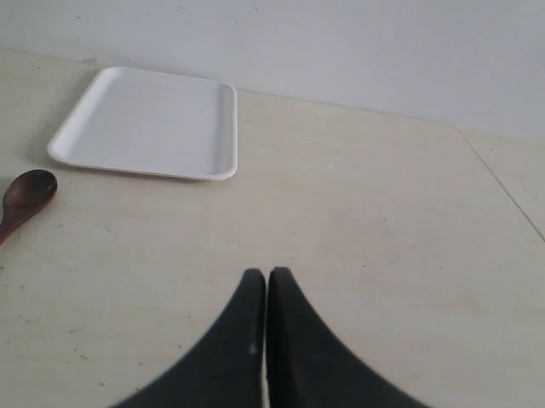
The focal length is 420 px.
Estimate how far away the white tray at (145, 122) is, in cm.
49.3
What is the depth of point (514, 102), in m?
0.68
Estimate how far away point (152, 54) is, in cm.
63.7
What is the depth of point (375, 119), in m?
0.67
